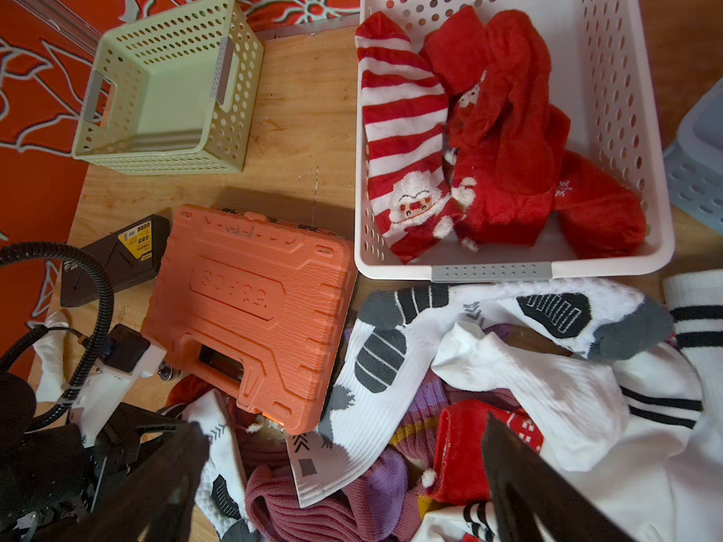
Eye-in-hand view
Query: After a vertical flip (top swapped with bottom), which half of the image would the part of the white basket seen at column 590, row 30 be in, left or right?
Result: Right.
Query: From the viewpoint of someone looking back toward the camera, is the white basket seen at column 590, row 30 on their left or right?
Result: Left.
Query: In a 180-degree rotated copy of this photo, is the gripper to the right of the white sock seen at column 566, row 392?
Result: Yes.
